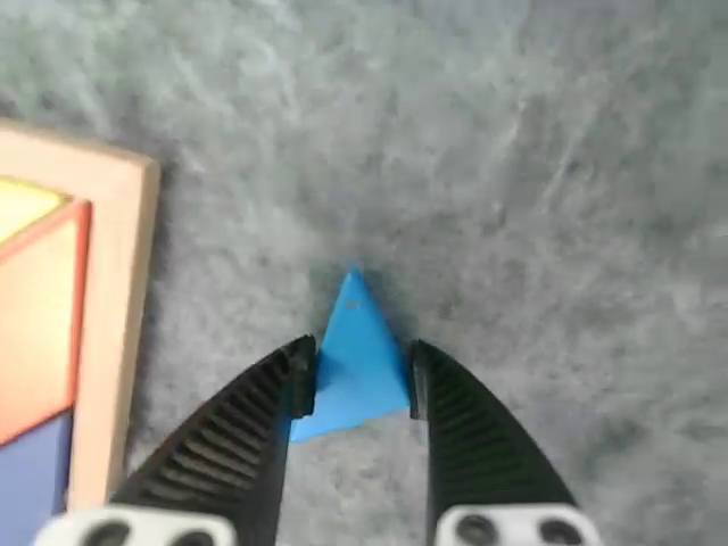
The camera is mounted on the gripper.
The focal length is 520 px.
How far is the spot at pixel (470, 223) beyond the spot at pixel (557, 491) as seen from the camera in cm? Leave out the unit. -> 3.1
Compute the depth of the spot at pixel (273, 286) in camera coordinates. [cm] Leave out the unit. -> 11.8
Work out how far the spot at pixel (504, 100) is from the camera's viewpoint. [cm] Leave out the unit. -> 10.2
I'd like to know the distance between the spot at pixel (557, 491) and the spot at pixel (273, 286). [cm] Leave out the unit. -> 7.0
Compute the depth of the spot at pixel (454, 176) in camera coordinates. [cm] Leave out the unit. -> 10.8
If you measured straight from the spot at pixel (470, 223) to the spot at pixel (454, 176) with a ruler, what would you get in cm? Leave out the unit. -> 1.1
